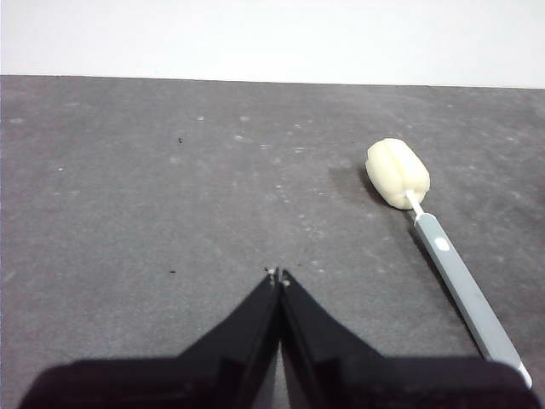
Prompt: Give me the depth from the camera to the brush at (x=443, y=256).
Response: About 0.317 m.

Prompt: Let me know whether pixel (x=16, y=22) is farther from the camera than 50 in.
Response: No.

